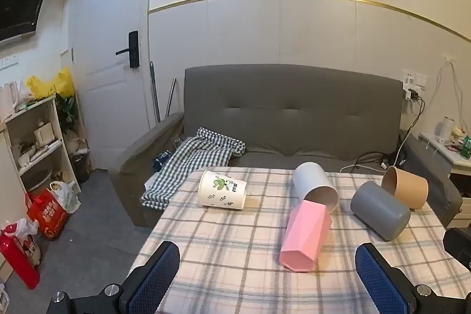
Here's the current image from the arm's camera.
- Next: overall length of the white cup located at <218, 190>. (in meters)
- 0.085 meters
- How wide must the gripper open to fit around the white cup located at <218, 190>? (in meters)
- 0.058 meters
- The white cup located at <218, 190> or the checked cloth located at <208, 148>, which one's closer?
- The white cup
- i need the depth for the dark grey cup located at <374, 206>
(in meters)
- 0.345 meters
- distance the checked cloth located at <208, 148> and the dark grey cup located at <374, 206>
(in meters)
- 0.828 meters
